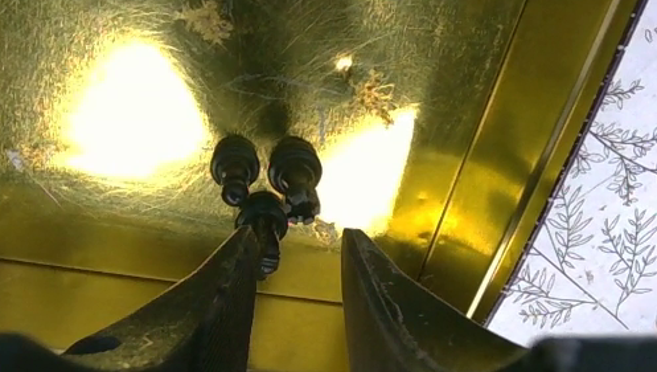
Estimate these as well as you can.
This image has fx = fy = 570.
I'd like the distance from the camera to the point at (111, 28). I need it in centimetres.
16.0cm

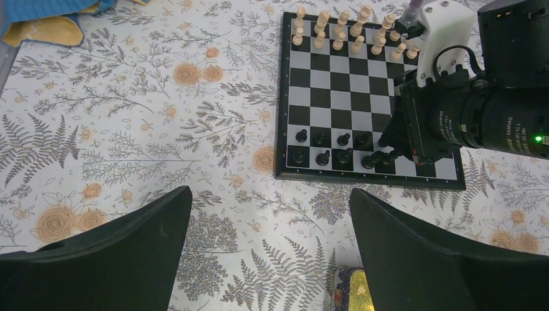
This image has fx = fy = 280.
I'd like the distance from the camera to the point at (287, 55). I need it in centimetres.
43.7cm

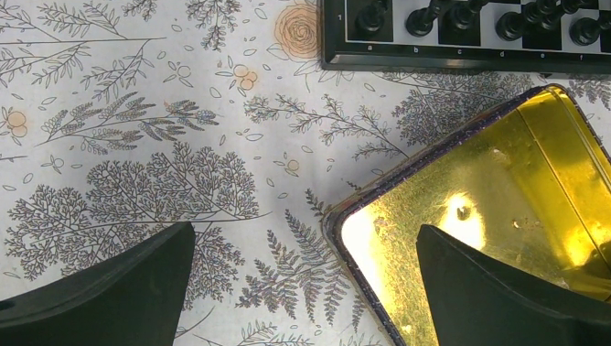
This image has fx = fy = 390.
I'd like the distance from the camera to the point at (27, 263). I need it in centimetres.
24.2cm

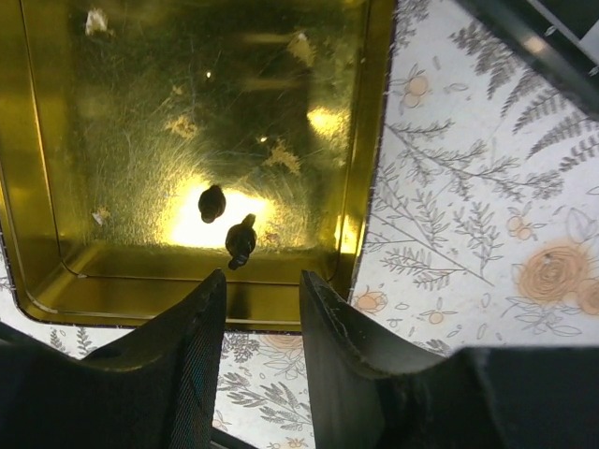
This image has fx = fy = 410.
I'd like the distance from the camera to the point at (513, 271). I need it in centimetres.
26.8cm

